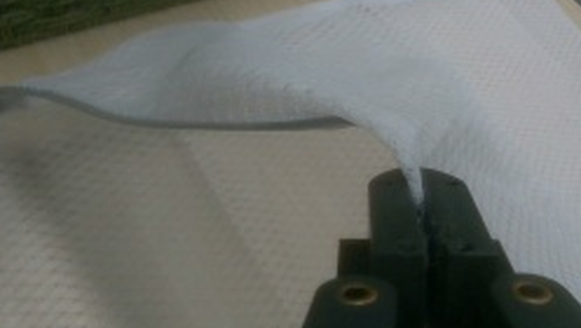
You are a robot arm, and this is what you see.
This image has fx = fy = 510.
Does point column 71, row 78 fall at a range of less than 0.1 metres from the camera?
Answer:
no
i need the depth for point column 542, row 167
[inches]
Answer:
12.2
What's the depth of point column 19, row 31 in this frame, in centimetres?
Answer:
31.2
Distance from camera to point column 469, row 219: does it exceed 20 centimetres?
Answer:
no
